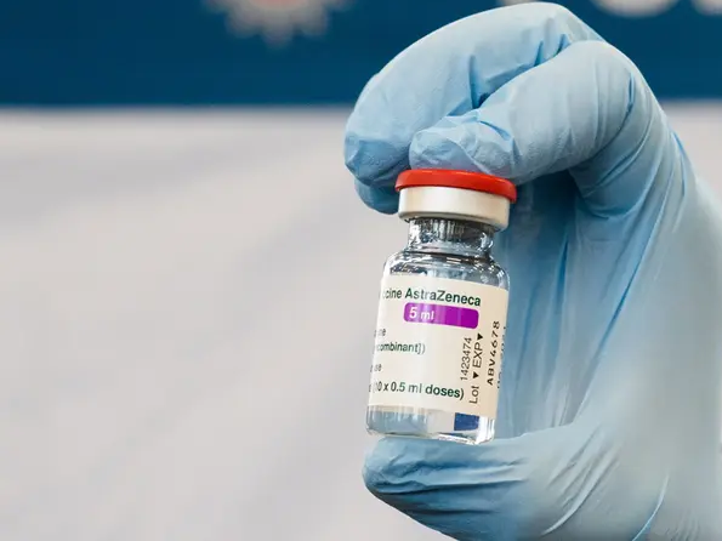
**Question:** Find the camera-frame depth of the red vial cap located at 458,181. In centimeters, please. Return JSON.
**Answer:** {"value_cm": 34.3}

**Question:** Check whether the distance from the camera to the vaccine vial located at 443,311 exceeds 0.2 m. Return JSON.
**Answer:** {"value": true}

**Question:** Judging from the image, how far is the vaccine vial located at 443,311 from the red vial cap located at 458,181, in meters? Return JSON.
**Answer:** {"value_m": 0.022}

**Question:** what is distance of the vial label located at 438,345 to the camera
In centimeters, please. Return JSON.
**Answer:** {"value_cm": 33.5}

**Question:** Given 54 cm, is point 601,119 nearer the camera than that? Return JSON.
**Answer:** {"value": true}

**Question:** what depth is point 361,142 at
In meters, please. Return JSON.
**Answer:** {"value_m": 0.370}

